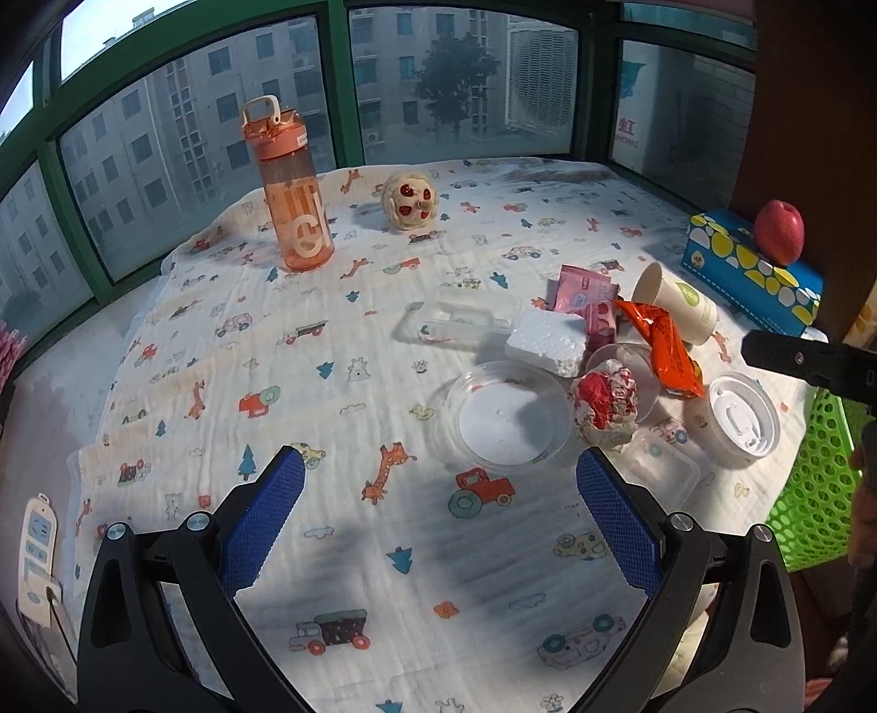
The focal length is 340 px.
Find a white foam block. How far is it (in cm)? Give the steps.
Pixel: (546, 340)
Endpoints: (509, 336), (585, 348)
Size in pixels = sqrt((585 - 509)^2 + (348 - 336)^2) = 77 px
Real size ≈ 6.4 cm
Distance = focal length * real size / size in pixels = 340 * 6.4 / 77 = 28.3 cm
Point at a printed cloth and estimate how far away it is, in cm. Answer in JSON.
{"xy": [385, 600], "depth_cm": 16.5}
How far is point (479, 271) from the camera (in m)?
0.393
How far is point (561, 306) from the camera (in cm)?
33.3
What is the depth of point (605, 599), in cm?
15.0
